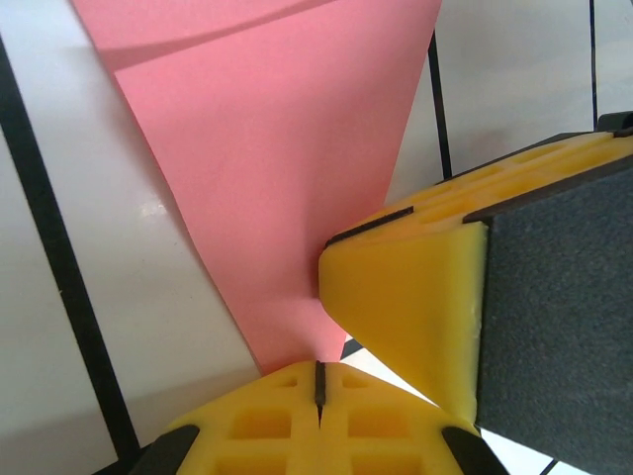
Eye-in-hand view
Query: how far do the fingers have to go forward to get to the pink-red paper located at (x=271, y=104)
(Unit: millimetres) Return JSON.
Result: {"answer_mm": 19}
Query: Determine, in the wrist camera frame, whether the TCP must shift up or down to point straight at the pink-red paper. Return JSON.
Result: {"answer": "up"}
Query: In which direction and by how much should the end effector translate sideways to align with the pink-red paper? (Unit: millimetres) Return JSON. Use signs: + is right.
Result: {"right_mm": -11}
